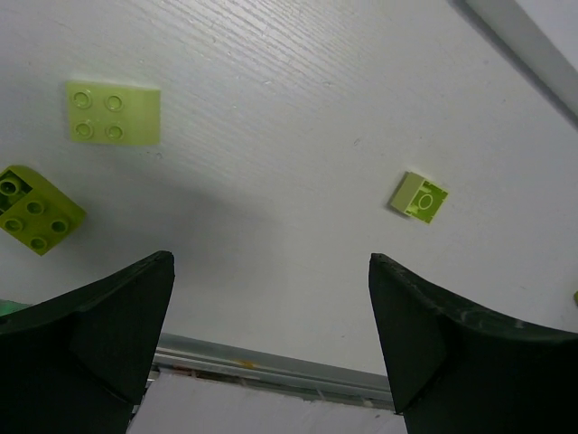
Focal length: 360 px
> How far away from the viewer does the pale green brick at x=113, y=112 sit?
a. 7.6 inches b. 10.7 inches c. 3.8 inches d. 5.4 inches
a
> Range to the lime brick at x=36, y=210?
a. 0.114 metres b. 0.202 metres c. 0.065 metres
b
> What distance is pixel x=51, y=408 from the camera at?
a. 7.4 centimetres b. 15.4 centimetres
a
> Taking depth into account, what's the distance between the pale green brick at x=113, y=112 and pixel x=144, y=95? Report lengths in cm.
2.0 centimetres
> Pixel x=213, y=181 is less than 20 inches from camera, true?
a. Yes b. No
a
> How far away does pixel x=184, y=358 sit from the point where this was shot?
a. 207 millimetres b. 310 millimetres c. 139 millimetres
b
